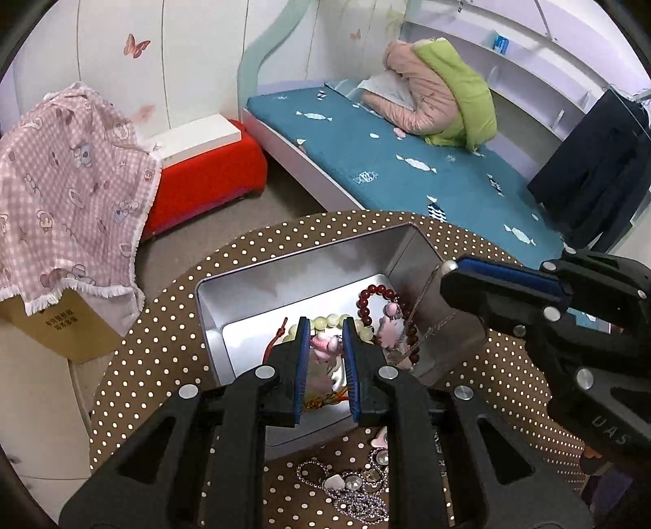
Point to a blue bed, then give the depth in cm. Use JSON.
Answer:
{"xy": [407, 163], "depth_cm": 87.5}

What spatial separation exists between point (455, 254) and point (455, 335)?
0.127 m

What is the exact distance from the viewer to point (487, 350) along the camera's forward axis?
0.186m

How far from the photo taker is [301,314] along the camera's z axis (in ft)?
0.599

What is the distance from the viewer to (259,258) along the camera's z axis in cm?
20.8

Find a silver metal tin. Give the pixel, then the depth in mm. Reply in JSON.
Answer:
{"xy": [252, 273], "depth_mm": 129}

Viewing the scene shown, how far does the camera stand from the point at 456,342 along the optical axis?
0.473ft

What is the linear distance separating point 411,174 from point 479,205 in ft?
0.968

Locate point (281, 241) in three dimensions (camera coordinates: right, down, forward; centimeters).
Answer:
(-4.0, -1.8, 22.2)

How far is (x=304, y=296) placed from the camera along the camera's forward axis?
0.605 ft

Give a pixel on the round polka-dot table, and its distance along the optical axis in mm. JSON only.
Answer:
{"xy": [155, 350], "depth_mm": 148}

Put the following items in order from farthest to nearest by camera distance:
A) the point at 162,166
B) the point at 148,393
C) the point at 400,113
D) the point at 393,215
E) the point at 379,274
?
the point at 400,113
the point at 162,166
the point at 393,215
the point at 379,274
the point at 148,393

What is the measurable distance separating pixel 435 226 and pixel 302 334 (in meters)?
0.222

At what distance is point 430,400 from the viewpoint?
0.067m

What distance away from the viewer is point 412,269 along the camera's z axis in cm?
17.6

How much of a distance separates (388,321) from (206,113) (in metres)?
1.324

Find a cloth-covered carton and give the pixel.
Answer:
(61,195)

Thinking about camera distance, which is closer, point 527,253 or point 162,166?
point 527,253

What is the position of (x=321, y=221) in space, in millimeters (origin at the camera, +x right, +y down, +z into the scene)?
(-4, -39, 244)

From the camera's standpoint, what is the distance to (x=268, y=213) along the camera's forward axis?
1.194m

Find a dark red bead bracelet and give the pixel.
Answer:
[365,296]

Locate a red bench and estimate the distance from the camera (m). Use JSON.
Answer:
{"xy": [204, 179], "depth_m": 0.941}

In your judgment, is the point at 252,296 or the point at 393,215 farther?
the point at 393,215
